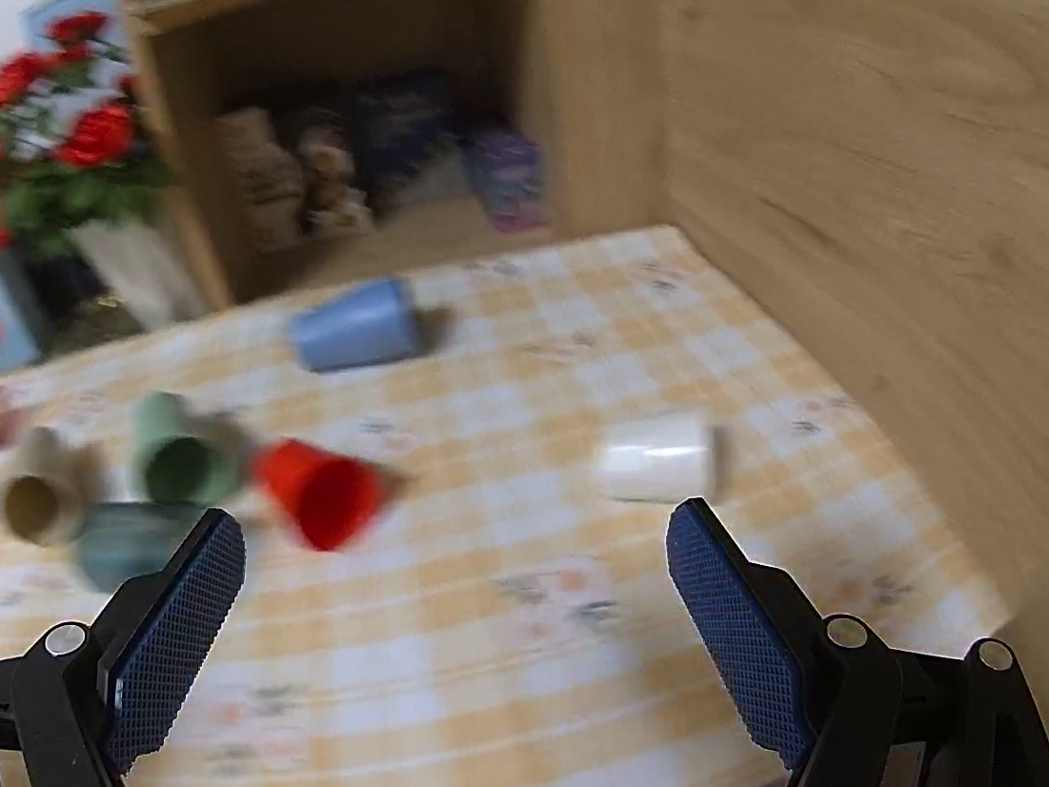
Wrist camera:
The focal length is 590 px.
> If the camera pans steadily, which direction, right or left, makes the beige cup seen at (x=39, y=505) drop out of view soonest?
right
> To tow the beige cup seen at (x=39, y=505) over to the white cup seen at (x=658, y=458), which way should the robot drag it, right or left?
right
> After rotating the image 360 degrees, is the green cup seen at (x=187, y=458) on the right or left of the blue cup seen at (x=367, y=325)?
left
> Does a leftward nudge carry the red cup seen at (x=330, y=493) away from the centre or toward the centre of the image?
away from the centre
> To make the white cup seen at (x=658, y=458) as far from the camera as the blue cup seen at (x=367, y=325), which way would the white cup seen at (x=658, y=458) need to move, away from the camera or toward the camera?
away from the camera
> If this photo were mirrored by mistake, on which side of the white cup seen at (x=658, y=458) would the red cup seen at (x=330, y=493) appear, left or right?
right
